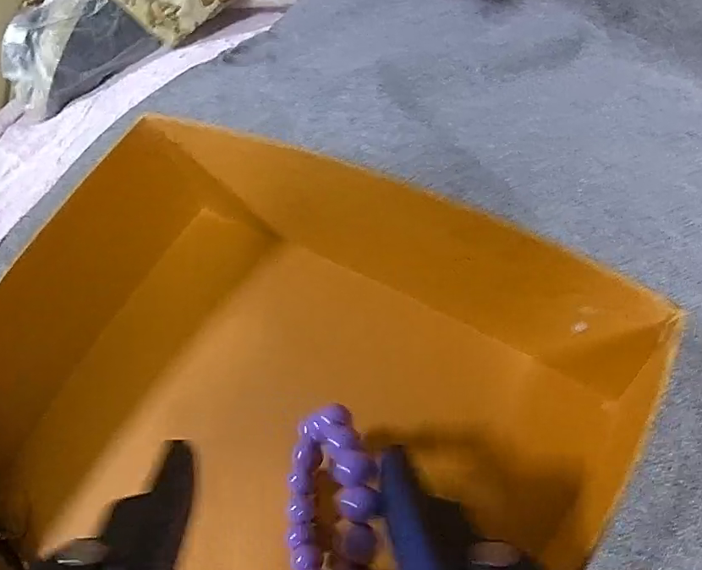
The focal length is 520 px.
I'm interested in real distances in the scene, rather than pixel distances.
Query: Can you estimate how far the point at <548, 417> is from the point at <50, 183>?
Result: 0.312 meters
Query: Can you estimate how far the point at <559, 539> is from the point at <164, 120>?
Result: 0.195 meters
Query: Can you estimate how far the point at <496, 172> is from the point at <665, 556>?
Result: 0.165 meters
